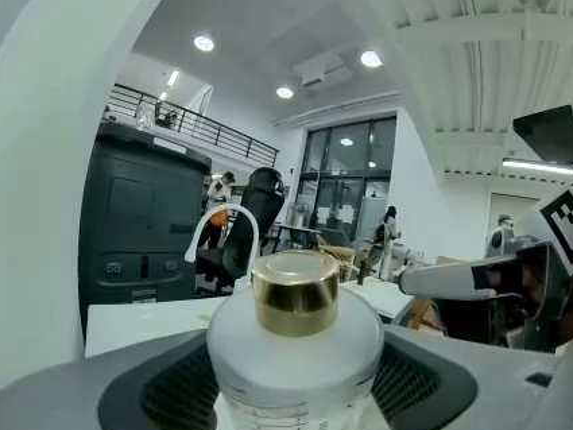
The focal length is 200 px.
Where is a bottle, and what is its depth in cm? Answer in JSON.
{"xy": [293, 343], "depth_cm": 7.5}
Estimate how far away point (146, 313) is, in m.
0.469
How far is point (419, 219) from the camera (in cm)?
407.6
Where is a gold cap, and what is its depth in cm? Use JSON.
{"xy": [293, 283], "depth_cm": 7.0}
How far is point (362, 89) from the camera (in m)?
4.809
